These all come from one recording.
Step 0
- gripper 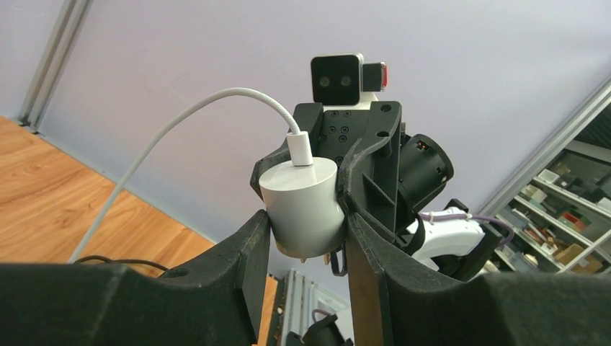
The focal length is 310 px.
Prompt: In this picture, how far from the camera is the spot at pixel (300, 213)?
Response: ~12.5cm

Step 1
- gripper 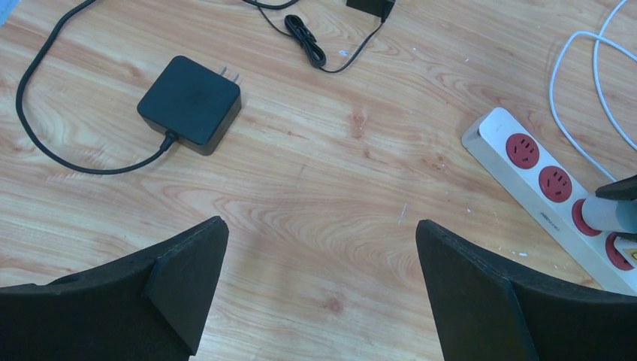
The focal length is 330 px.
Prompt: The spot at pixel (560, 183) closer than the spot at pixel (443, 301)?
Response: Nope

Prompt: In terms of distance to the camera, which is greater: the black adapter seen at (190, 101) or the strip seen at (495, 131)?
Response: The strip

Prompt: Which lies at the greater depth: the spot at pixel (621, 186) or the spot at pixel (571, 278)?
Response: The spot at pixel (571, 278)

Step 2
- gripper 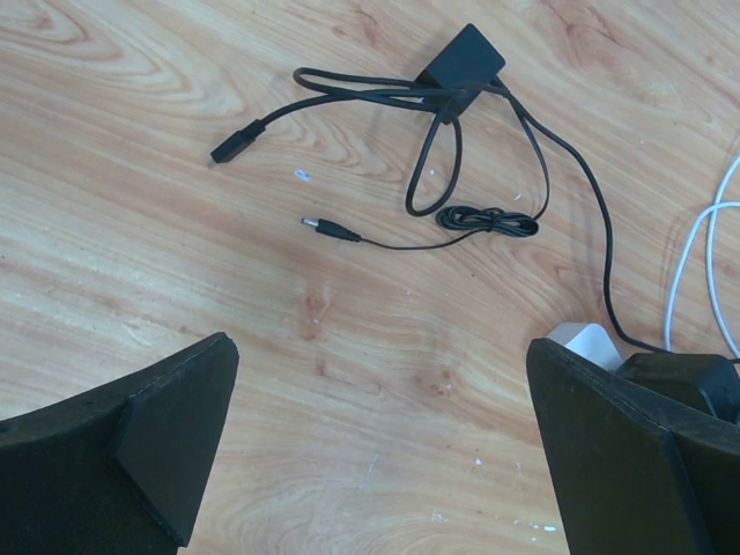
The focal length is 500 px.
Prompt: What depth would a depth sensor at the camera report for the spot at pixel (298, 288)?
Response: ~28.3cm

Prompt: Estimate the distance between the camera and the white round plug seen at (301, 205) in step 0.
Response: ~12.4cm

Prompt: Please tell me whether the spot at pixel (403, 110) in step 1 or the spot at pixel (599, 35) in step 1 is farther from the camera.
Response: The spot at pixel (599, 35) in step 1

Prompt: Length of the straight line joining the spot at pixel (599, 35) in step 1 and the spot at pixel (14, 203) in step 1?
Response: ~65.4cm

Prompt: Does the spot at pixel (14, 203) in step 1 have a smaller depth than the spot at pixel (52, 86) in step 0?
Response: Yep

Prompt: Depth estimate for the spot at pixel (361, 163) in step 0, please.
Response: ~16.4cm

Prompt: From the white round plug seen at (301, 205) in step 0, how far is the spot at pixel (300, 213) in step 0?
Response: ~0.3cm

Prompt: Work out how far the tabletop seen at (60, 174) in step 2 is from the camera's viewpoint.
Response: ~25.2cm

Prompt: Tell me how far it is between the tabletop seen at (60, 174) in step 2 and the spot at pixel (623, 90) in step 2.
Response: ~38.0cm

